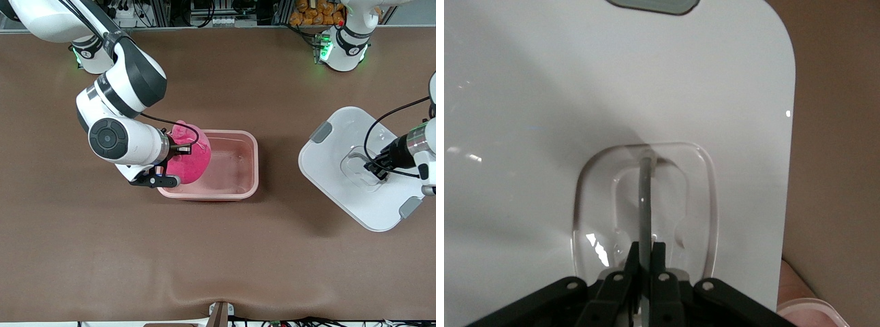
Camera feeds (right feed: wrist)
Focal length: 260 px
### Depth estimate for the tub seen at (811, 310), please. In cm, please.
37.3 centimeters

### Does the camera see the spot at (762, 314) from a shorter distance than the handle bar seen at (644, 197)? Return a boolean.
true

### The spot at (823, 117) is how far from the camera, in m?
0.433 meters

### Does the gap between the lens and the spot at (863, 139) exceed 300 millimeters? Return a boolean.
true

